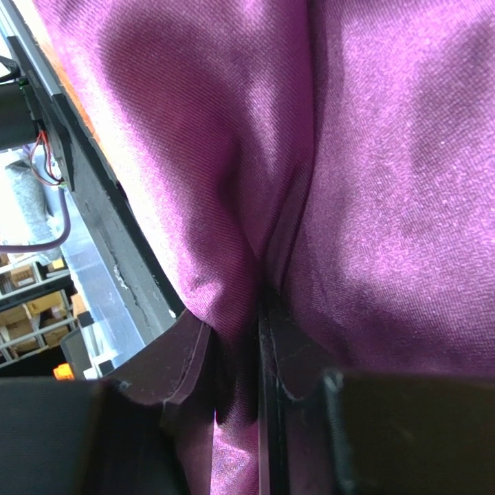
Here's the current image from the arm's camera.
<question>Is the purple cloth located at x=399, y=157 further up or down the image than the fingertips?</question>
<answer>Up</answer>
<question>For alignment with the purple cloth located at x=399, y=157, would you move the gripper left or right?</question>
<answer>Right</answer>
